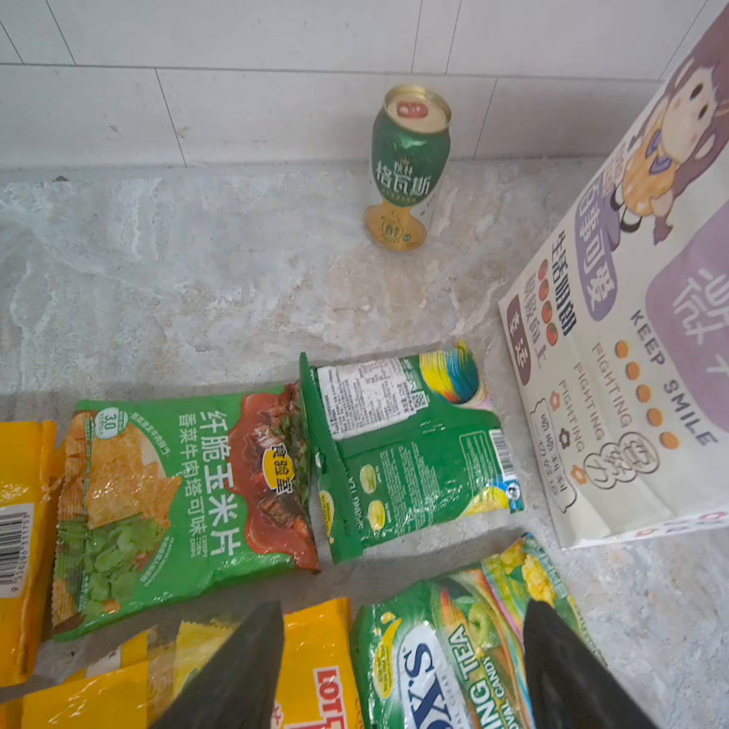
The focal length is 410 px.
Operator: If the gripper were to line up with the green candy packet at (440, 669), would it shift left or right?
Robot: Right.
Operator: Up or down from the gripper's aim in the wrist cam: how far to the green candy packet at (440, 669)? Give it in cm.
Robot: Down: 14.7 cm.
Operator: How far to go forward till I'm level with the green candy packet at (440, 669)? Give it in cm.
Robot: 7.6 cm.
